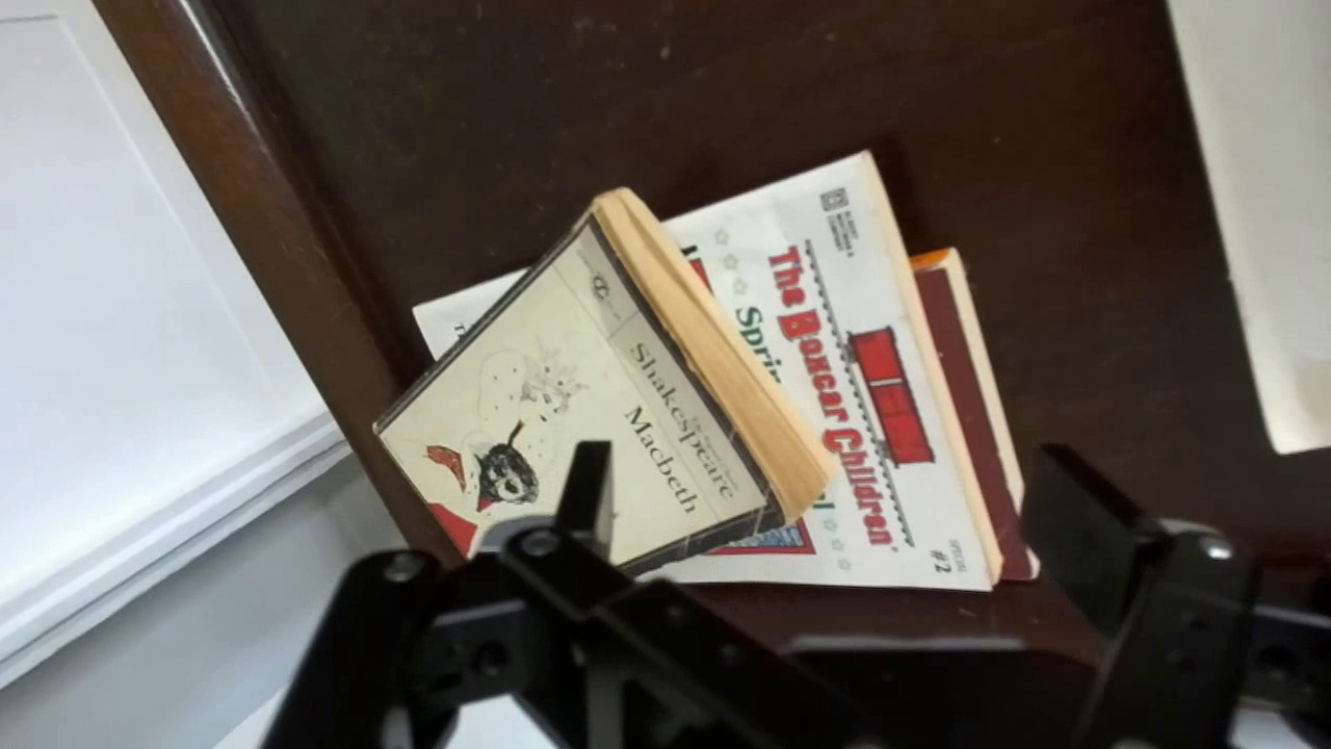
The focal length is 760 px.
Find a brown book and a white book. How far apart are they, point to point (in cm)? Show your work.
Brown book: at (961, 395), depth: about 21.1 cm
White book: at (832, 353), depth: about 21.5 cm
Gap across the image: about 3.7 cm
Depth gap = 21.5 - 21.1 = 0.4 cm
Straight-line distance = sqrt(gap across the image^2 + depth gap^2) = sqrt(3.7^2 + 0.4^2) = 3.7 cm
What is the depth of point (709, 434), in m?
0.236
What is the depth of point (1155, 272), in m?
0.192
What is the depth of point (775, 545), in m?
0.251
